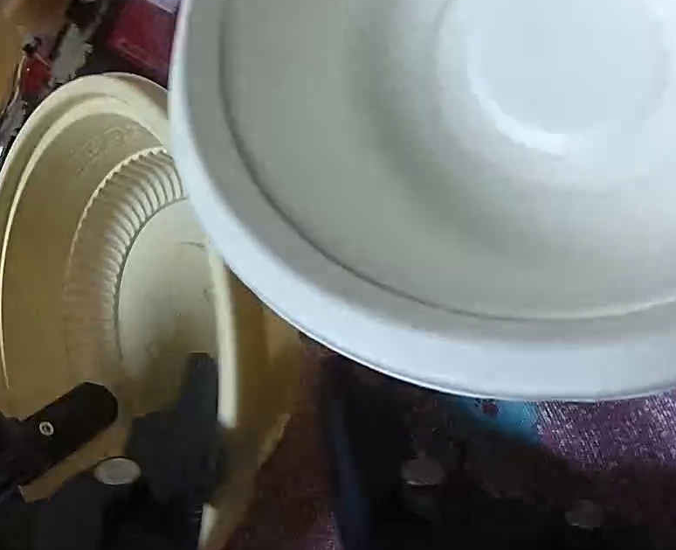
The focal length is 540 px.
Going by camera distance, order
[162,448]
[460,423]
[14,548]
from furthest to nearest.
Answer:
[460,423] > [162,448] > [14,548]

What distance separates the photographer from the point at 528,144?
0.397 feet

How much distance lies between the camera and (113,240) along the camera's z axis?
19.2 centimetres

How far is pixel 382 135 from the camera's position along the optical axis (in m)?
0.131

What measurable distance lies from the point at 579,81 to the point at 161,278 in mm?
146

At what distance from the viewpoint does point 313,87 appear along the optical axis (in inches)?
5.03

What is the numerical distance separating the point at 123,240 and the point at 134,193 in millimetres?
20

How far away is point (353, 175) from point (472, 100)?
38 mm

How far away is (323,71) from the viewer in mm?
129

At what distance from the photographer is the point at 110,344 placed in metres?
0.195

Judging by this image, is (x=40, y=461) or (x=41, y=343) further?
(x=41, y=343)

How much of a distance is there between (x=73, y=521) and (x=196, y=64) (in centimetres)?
10.2

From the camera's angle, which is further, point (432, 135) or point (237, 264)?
point (432, 135)

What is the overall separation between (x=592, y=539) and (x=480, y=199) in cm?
7.9

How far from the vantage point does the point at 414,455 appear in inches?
3.29

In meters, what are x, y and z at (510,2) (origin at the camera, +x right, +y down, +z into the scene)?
(0.047, -0.069, 0.122)

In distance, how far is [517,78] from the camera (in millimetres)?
124

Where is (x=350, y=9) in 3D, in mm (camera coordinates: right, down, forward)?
(5, -69, 129)

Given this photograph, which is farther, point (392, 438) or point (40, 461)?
point (40, 461)

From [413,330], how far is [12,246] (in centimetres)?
17.9

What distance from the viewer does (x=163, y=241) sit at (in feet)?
0.596

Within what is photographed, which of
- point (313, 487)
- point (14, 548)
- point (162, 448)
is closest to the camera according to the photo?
point (14, 548)

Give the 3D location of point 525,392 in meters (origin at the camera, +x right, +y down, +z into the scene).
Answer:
(0.025, 0.016, 0.069)
